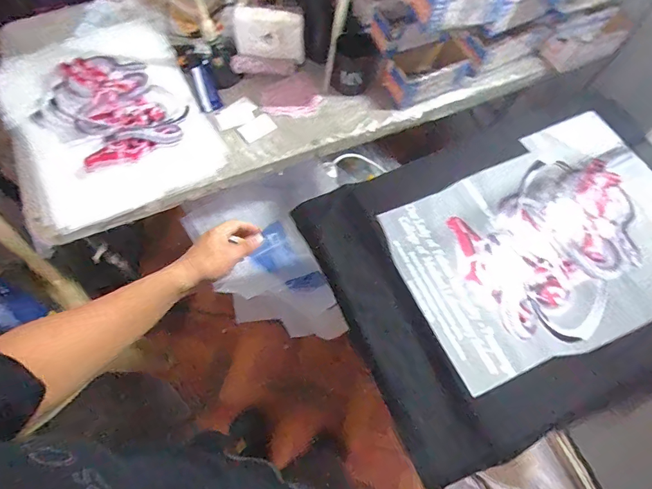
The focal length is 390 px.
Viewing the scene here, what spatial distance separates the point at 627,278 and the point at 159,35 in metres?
1.07

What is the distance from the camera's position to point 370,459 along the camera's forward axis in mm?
1377

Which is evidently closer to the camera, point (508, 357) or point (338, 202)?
point (508, 357)

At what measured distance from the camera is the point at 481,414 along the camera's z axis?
50.6 centimetres

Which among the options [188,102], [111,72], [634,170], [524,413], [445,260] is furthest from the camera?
[111,72]

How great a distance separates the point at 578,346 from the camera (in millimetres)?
538

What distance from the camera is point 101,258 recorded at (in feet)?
3.25

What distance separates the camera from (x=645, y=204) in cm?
64.1

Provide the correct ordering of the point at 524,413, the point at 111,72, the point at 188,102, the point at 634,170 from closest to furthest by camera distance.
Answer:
the point at 524,413, the point at 634,170, the point at 188,102, the point at 111,72

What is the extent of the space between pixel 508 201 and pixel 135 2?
3.146 ft

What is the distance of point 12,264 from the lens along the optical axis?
1047 mm

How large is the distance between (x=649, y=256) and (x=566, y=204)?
134mm

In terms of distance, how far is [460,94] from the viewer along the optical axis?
36.22 inches

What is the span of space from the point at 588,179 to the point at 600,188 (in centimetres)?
2.3

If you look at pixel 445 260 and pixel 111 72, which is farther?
pixel 111 72

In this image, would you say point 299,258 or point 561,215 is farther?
point 299,258

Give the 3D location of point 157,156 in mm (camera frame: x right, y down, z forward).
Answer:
(-355, -186, 827)

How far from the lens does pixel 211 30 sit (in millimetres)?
885

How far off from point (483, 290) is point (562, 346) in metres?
0.12

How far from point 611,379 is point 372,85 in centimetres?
70.7

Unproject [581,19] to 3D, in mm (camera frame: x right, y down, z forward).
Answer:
(597, -525, 918)

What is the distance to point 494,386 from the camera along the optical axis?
1.690 ft

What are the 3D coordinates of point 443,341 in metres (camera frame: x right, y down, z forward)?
(0.159, 0.132, 0.533)
